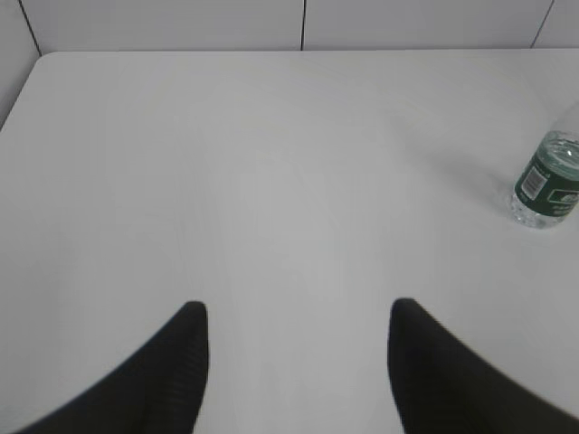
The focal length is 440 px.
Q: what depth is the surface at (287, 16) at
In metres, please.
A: 0.679 metres
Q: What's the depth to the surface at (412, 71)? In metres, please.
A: 0.691 metres
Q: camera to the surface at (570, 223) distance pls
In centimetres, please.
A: 49.3 centimetres
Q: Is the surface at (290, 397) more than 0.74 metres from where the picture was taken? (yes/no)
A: no
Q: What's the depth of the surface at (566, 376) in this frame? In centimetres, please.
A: 37.5 centimetres
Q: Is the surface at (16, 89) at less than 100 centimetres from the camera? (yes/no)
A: yes
